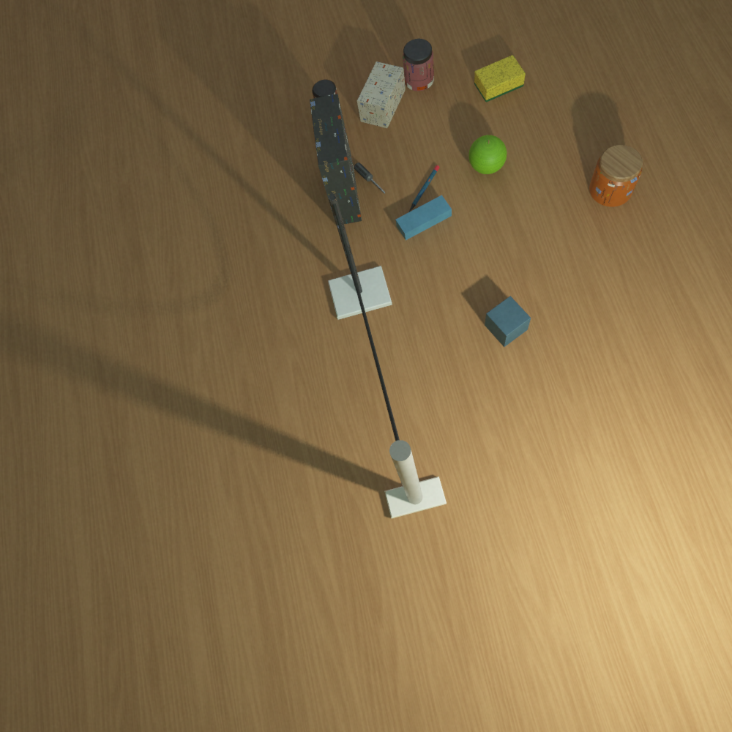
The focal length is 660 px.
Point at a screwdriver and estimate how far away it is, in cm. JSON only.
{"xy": [366, 174], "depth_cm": 148.7}
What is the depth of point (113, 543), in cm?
128.8
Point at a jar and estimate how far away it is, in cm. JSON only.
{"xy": [615, 176], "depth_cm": 131.7}
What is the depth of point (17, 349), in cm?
146.3
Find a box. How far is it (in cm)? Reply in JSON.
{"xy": [335, 155], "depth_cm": 127.6}
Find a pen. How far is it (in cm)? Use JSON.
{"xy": [424, 187], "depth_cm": 146.9}
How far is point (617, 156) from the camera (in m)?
1.33
